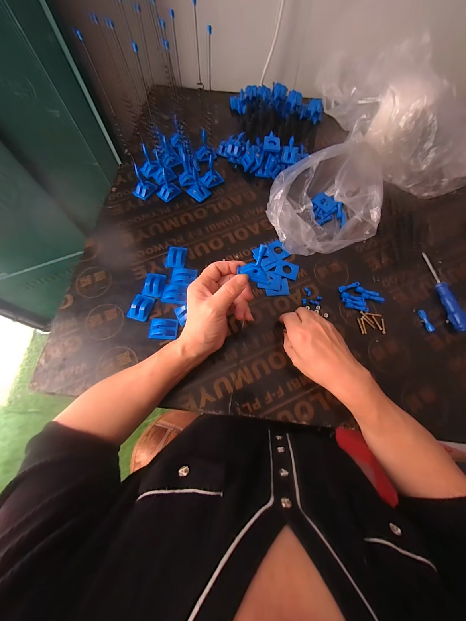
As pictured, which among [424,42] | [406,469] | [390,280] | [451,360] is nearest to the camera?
[406,469]

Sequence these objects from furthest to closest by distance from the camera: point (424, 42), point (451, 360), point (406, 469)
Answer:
point (424, 42) → point (451, 360) → point (406, 469)

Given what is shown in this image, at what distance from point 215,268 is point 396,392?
0.33 m

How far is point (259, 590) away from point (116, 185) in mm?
654

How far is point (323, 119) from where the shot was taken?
0.58m

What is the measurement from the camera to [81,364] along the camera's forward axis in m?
0.37

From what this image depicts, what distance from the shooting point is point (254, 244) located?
45.4 cm

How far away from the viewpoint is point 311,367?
1.001ft

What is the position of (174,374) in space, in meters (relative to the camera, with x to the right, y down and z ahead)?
(-0.077, 0.083, 0.301)

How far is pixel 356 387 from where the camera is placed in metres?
0.29

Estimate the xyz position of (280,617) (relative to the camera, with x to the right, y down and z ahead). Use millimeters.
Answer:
(28, 183, 140)

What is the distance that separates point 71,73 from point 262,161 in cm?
43.1

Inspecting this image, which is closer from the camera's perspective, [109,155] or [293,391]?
[293,391]

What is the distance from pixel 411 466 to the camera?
28.5cm

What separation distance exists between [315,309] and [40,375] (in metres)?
0.46

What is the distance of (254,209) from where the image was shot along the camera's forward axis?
0.48m

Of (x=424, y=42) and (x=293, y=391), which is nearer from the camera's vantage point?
(x=293, y=391)

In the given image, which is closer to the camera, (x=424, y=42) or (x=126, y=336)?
(x=126, y=336)

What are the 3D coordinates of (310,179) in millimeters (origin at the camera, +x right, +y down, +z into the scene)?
(150, -256, 451)

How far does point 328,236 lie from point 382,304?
0.16m

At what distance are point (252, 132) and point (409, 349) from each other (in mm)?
545

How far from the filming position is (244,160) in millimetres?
505

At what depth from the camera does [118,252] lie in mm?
443
